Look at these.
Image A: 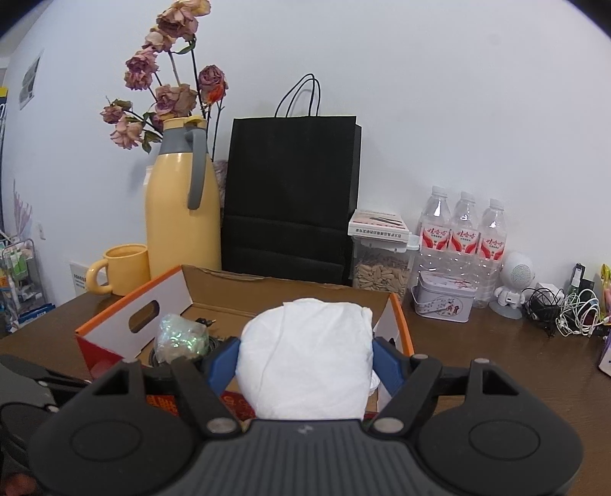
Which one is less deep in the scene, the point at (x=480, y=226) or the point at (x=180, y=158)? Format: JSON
{"estimate": "point at (x=180, y=158)"}
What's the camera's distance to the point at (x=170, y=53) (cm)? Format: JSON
{"estimate_cm": 41.1}
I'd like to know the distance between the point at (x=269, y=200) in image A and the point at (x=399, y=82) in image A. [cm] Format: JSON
{"estimate_cm": 37.6}
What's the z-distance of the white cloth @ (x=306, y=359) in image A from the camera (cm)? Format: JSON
{"estimate_cm": 12.2}
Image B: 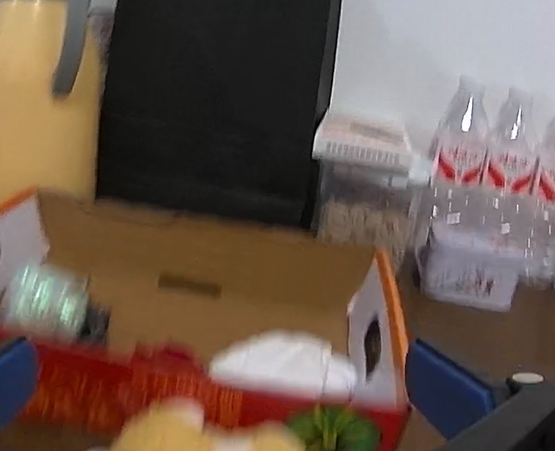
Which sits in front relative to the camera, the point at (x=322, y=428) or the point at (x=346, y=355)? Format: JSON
{"estimate": "point at (x=322, y=428)"}
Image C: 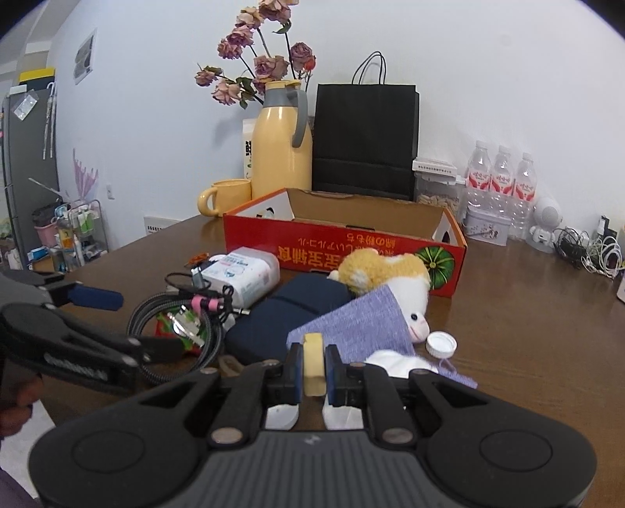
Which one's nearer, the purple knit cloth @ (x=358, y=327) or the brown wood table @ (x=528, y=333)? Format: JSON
{"estimate": "purple knit cloth"}
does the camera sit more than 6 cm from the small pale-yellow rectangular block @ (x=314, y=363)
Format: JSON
{"estimate": true}
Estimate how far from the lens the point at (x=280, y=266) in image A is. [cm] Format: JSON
{"estimate_cm": 55.0}
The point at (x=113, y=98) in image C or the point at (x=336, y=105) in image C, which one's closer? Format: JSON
{"estimate": "point at (x=336, y=105) in image C"}
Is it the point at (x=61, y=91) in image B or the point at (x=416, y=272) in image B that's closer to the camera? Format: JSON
{"estimate": "point at (x=61, y=91) in image B"}
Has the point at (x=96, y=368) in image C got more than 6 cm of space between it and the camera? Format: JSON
{"estimate": true}
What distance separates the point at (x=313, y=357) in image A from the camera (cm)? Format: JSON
{"estimate_cm": 12.2}
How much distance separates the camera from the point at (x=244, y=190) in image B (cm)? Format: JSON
{"estimate_cm": 62.8}
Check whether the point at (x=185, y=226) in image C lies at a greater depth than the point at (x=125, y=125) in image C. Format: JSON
{"estimate": false}
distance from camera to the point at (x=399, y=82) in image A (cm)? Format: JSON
{"estimate_cm": 47.2}
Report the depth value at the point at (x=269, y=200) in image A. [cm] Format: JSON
{"estimate_cm": 52.4}
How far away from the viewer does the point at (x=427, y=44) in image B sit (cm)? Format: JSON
{"estimate_cm": 64.9}
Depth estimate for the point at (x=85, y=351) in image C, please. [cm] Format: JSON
{"estimate_cm": 11.1}
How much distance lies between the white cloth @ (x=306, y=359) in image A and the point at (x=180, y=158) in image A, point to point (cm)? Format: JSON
{"estimate_cm": 41.8}
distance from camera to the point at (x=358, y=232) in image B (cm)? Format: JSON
{"estimate_cm": 59.6}
